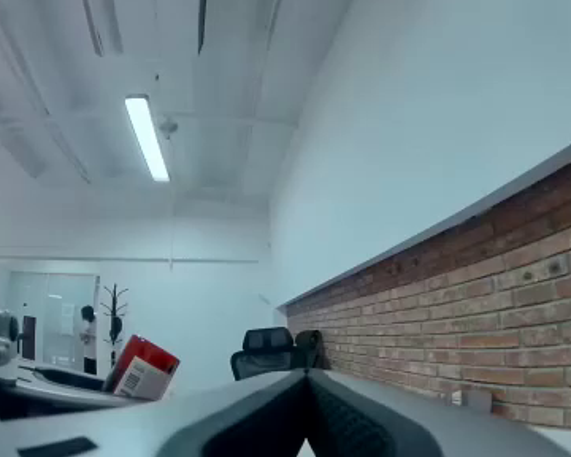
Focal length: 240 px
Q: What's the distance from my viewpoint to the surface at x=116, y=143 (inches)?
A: The surface at x=116, y=143 sits about 103.7 in away.
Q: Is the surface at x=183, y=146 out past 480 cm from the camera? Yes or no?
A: No.
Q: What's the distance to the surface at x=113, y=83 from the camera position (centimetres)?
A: It's roughly 191.6 cm from the lens.
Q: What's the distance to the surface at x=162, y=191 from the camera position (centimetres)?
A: Estimated at 362.7 cm.
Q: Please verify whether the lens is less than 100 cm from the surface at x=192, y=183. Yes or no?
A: No.
